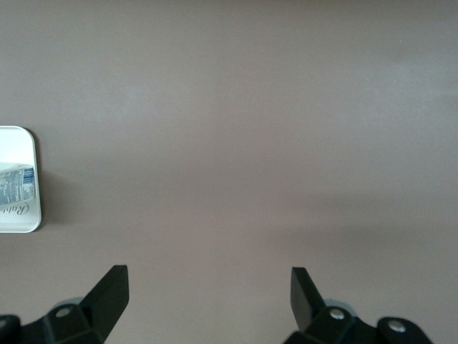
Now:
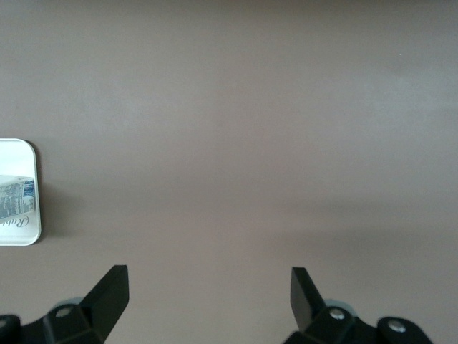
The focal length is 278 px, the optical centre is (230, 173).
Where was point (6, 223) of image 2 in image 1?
[7, 211]
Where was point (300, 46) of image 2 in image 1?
[299, 32]
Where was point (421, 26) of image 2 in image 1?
[422, 12]
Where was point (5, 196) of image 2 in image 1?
[5, 183]
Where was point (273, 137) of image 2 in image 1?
[272, 125]
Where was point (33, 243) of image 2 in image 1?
[34, 230]
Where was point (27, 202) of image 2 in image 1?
[27, 189]
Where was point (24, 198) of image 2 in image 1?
[24, 186]
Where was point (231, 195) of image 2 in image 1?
[230, 182]
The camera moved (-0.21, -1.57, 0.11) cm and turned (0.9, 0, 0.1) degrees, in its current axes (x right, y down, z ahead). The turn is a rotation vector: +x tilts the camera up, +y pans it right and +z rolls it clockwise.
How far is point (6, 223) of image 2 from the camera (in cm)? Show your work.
Same point in image 1: (7, 211)
Lens distortion: small
Without the rotation = (7, 211) rotated by (-0.9, 0, -0.1) degrees = (7, 216)
Disparity in y = 216 − 223 = -7 px, too small to triangulate
Estimated depth ≈ 57.2 cm
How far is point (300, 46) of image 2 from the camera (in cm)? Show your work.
Same point in image 1: (299, 32)
Lens distortion: small
Without the rotation = (299, 32) rotated by (-0.9, 0, -0.1) degrees = (298, 37)
Disparity in y = 37 − 46 = -9 px, too small to triangulate
Estimated depth ≈ 52.8 cm
